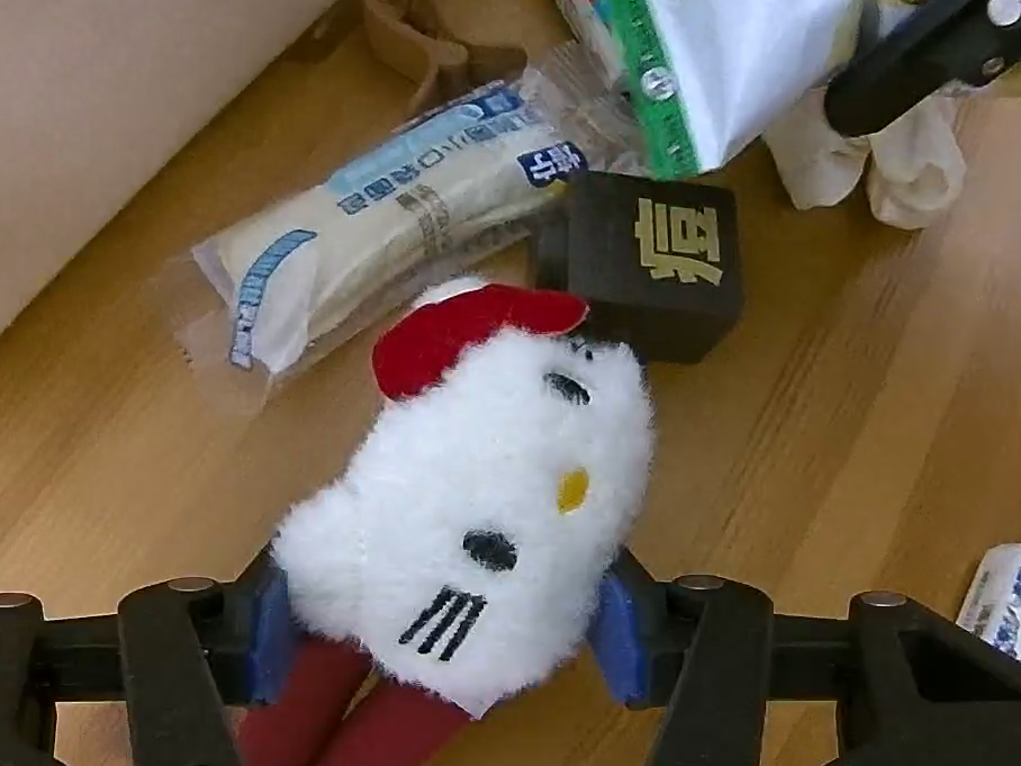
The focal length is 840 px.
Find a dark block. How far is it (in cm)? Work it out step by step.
Pixel: (647, 251)
Edge pixels: (532, 256), (741, 280)
Size in the image = √((741 - 532)² + (280 - 256)²) = 210 px
Real size ≈ 4.7 cm
Distance from the camera = focal length · real size / size in the image = 840 · 4.7 / 210 = 18.8 cm
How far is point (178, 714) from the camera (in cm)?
7.3
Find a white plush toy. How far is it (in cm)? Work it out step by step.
Pixel: (459, 550)
Edge pixels: (315, 496), (590, 614)
Size in the image = √((590 - 315)² + (614 - 496)²) = 299 px
Real size ≈ 4.7 cm
Distance from the camera = focal length · real size / size in the image = 840 · 4.7 / 299 = 13.2 cm
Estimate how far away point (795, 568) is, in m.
0.184
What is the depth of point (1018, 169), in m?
0.233
